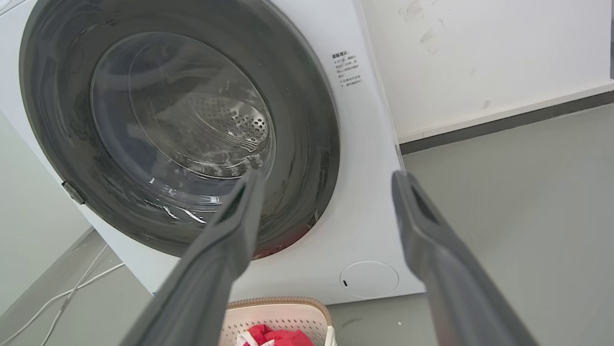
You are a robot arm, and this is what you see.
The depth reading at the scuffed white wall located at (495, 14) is 857 mm.
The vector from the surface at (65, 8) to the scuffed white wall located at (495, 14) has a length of 976 mm.
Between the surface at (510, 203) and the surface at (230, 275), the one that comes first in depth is the surface at (230, 275).
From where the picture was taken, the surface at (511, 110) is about 984 mm away.
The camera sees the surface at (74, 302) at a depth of 1130 mm.
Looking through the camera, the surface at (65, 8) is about 400 mm away.
